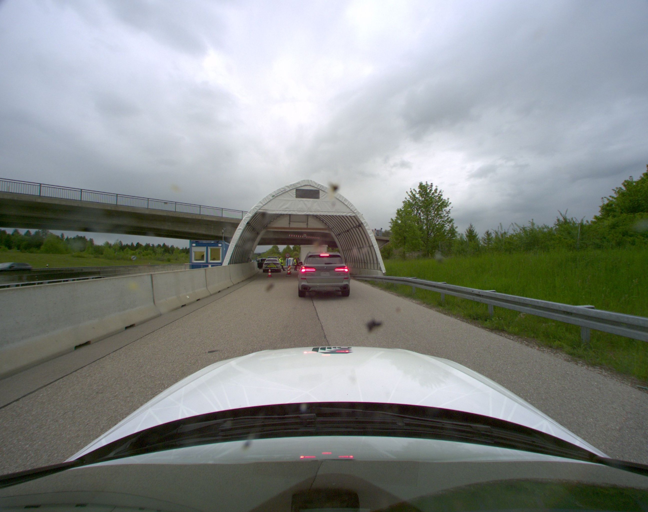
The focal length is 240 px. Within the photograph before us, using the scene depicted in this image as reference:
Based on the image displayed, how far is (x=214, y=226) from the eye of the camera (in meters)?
31.4

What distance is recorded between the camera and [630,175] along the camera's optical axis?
13412 millimetres

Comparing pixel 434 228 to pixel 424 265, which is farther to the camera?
pixel 434 228

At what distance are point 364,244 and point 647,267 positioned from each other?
1474 cm

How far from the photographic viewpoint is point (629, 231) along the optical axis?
10.1m

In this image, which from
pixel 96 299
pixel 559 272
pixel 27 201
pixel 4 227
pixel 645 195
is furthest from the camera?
pixel 4 227

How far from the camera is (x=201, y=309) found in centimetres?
721

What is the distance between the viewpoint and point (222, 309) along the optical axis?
7213mm

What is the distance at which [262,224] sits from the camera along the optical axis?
23.0 metres

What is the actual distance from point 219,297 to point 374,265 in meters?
11.9

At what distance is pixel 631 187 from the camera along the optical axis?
13152 mm

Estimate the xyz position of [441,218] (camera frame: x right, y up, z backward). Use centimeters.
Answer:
(1494, 473, -3215)

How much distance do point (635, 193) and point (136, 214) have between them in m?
39.0

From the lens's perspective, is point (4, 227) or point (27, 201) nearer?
point (27, 201)

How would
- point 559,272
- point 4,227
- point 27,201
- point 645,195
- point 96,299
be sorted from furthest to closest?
point 4,227, point 27,201, point 645,195, point 559,272, point 96,299

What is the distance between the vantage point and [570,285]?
6.27m

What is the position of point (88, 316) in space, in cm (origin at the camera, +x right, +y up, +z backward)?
(-460, -117, -465)

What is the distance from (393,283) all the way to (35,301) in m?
11.3

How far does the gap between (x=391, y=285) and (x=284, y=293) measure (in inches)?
209

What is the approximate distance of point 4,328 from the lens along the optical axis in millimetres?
3366

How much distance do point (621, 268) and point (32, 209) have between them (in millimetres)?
38358

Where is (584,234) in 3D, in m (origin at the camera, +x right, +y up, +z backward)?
(12.79, 1.00, -12.13)
